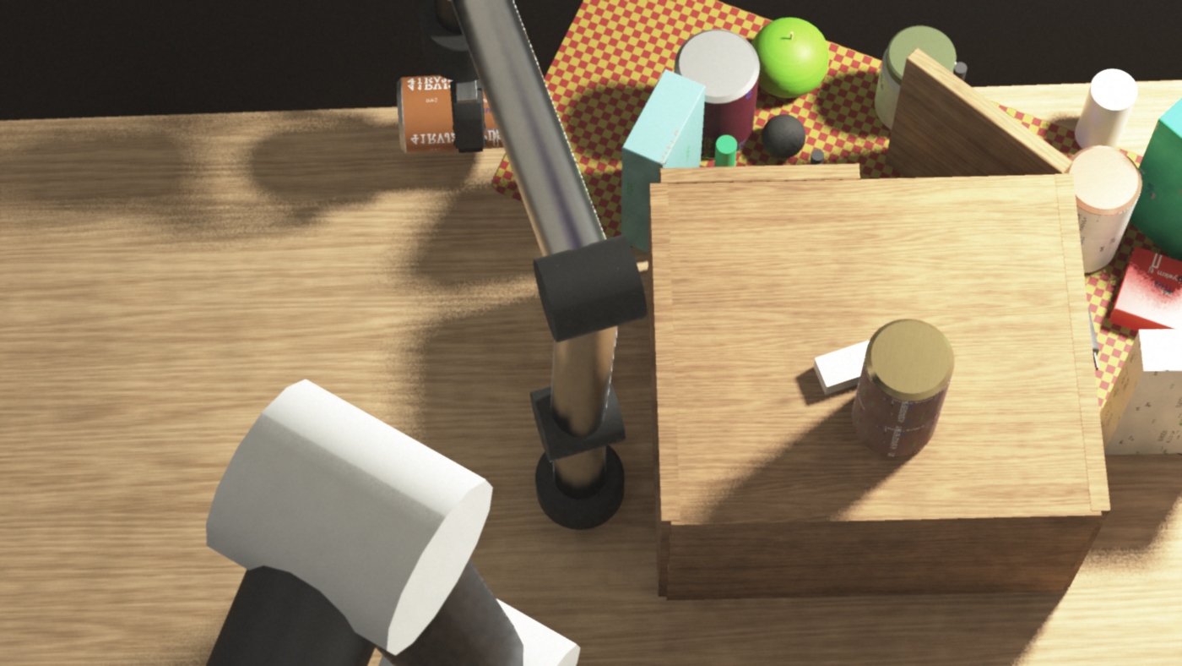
Please report the distance between the lens and the point at <533, 395>.
(a) 2.5 ft
(b) 6.5 ft
(c) 4.0 ft
Answer: b
I'm wondering how far the cylinder at pixel <1106, 109> is from the can at pixel <723, 84>.
(a) 2.4 ft
(b) 1.1 ft
Answer: b
Is the cylinder at pixel <1106, 109> more than 16 ft from where the picture was taken?
(a) Yes
(b) No
Answer: b
What distance separates the can at pixel <723, 84> from the camera?
(a) 14.4 ft
(b) 7.1 ft
(c) 3.5 ft
Answer: b
Work out how far the box at pixel <659, 147> is from the camera's viewpoint.
(a) 12.4 ft
(b) 6.8 ft
Answer: b
